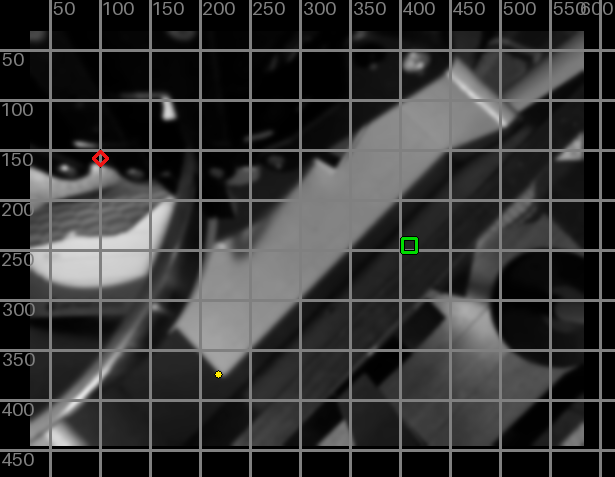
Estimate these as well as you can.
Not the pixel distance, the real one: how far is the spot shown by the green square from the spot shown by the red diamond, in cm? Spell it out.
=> Fourteen centimetres
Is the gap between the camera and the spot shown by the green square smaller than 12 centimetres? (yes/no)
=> No
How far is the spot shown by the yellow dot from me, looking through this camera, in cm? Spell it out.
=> Twenty-nine centimetres
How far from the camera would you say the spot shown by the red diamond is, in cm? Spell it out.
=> Twelve centimetres
